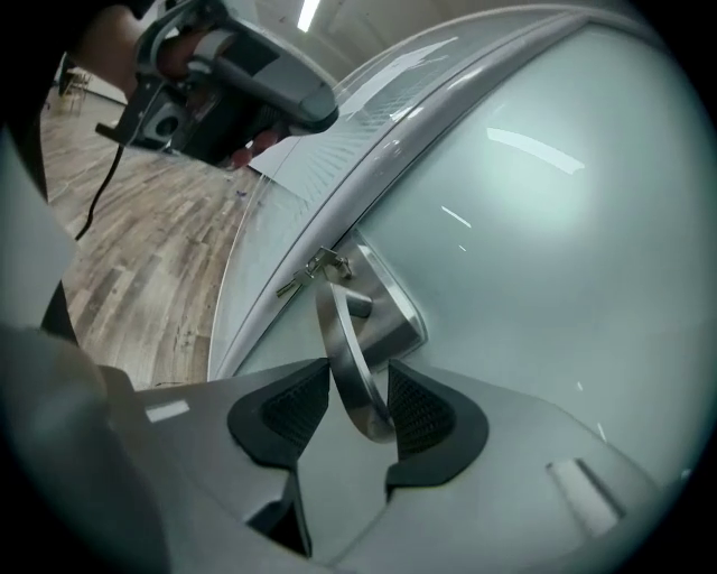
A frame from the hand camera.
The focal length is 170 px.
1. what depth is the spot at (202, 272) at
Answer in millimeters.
1007
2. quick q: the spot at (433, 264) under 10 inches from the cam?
yes
